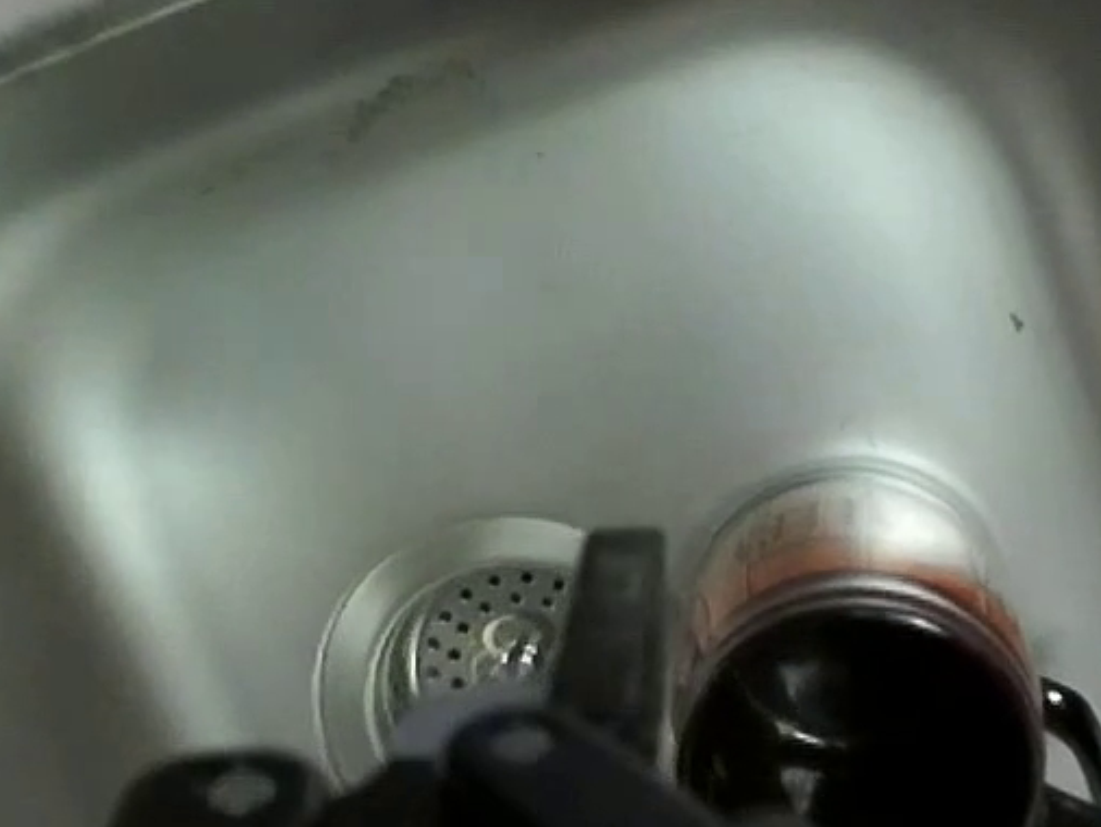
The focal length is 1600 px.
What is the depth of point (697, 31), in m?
0.439
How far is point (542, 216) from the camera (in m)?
0.458
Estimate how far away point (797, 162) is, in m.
0.456
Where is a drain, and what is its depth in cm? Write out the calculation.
Location: (451, 614)
Opposite edges: (316, 704), (580, 544)
Apparent size = √((580 − 316)² + (704 − 544)²) = 309 px
Real size ≈ 10.0 cm
Distance = focal length × real size / apparent size = 1600 × 10.0 / 309 = 51.8 cm
